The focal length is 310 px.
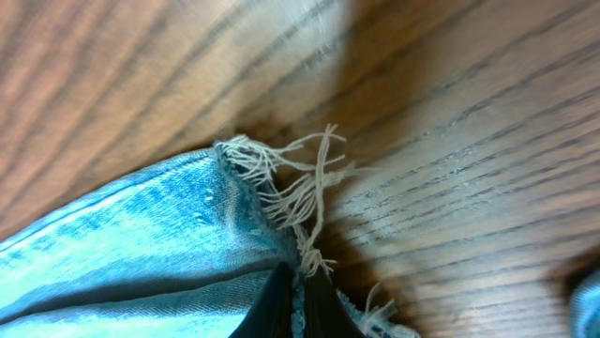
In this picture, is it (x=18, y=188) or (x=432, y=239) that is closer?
(x=432, y=239)

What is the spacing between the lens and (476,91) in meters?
0.071

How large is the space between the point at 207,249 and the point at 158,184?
0.097ft

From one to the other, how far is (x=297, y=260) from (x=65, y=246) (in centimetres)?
10.0

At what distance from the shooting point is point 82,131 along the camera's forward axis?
3.89 inches

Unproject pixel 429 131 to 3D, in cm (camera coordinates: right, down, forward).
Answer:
(3.4, -0.9, 7.8)

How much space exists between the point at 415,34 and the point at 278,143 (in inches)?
1.73

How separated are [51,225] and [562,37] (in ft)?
0.571

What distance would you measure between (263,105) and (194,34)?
0.024 metres

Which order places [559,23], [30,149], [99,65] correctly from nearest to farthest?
[559,23]
[99,65]
[30,149]

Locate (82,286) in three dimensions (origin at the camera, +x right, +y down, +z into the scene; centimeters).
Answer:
(-9.9, 5.5, 13.9)

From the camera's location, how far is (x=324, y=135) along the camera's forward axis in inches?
3.31

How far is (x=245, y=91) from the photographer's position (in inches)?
3.20

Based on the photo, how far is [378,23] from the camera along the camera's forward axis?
6.7cm

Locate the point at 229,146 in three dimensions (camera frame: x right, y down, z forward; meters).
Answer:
(-0.020, -0.006, 0.090)

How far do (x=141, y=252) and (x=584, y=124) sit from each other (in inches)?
5.70

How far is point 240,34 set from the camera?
0.073 m

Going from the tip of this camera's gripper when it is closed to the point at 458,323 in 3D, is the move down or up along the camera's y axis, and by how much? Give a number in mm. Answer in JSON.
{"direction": "down", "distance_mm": 26}

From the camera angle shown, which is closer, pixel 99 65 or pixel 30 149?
pixel 99 65

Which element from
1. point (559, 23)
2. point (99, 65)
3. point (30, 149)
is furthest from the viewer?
point (30, 149)

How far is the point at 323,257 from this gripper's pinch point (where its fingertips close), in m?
0.019

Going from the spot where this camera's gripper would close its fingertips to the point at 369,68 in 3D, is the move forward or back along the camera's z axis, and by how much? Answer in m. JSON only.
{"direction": "back", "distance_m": 0.022}

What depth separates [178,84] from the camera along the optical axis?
8.3 centimetres

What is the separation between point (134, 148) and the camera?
99mm

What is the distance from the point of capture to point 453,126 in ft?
0.250

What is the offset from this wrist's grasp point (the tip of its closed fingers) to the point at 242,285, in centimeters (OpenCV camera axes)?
(-2.1, 1.0, 2.0)
